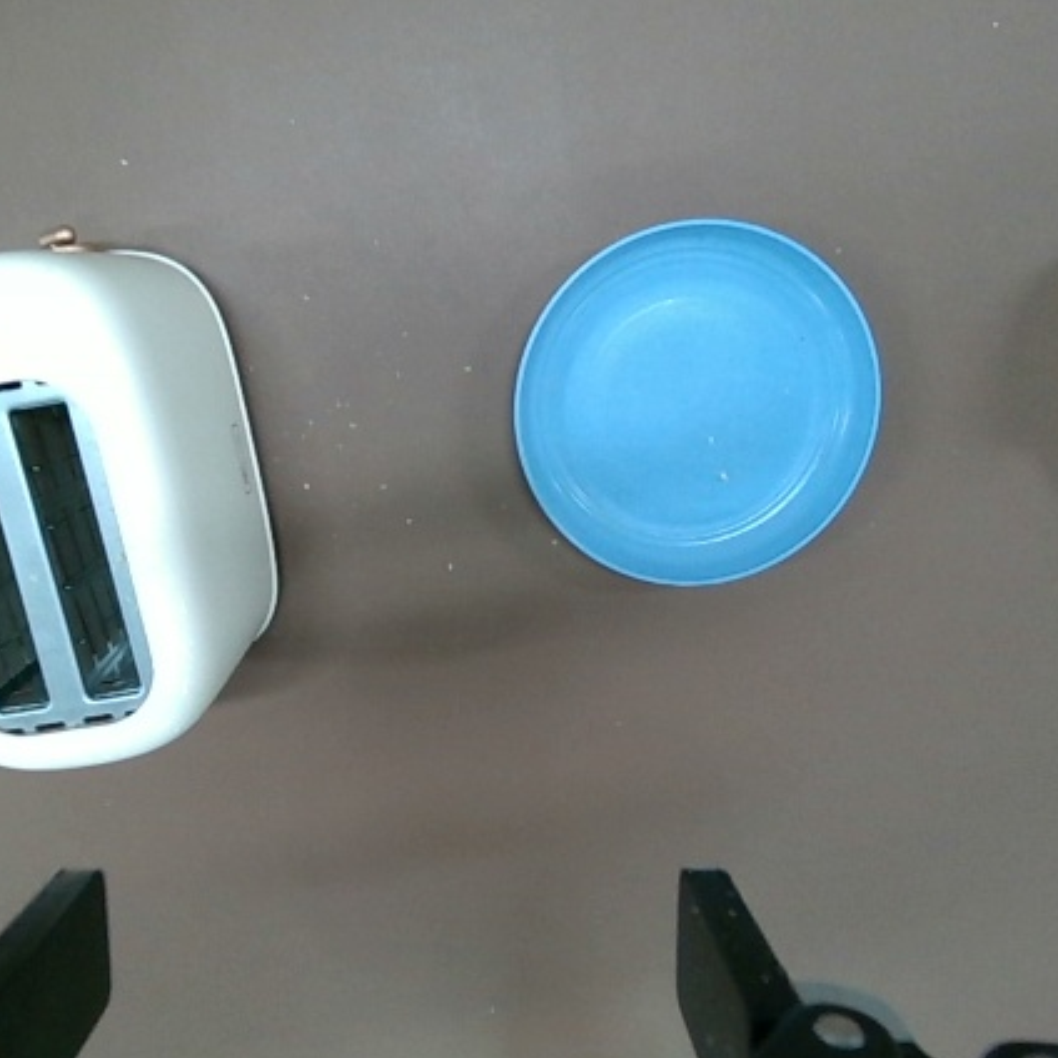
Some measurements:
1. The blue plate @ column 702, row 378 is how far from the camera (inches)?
I'd say 21.2 inches.
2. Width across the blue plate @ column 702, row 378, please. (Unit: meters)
The blue plate @ column 702, row 378: about 0.198 meters.
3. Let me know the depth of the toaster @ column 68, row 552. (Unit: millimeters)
Around 429 millimeters.
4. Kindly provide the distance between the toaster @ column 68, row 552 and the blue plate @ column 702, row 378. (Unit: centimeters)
Best guess: 34.1 centimeters.
